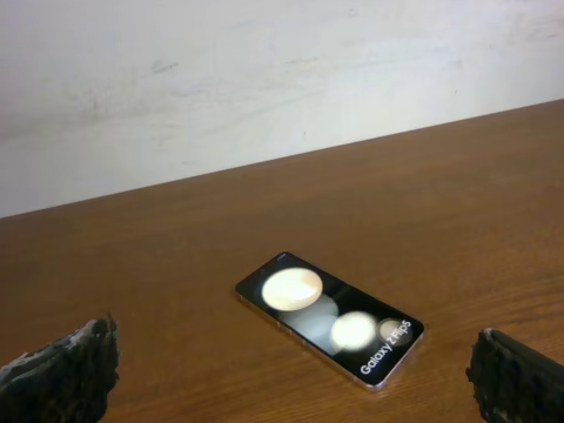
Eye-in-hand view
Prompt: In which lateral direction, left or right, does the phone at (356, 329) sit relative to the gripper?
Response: right

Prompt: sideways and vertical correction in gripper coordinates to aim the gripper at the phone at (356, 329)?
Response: 44 mm right, 145 mm down

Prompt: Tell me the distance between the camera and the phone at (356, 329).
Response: about 302 mm

